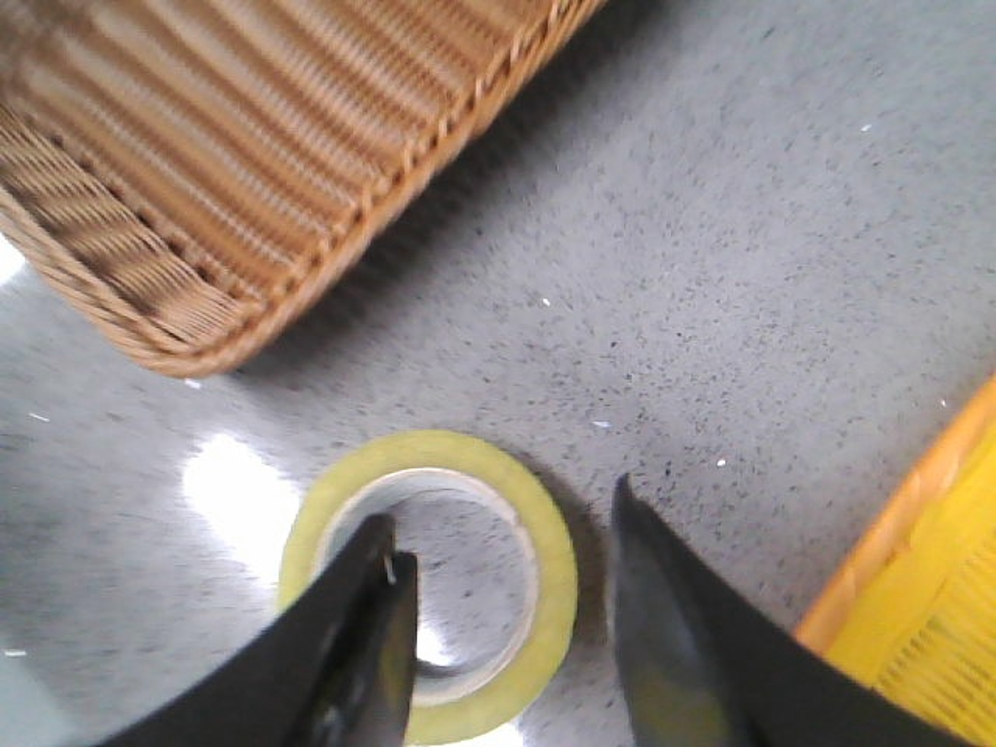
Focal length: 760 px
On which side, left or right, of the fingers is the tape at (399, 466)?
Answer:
left
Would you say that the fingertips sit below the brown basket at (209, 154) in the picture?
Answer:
yes
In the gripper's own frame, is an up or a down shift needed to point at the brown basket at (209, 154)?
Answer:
up
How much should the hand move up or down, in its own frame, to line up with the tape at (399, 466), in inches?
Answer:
down by 2.7 in
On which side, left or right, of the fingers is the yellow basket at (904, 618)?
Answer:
right
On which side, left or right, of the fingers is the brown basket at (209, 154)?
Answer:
left
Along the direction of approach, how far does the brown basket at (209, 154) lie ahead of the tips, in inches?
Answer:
10.8 in
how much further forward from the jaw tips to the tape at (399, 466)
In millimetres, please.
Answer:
156 mm
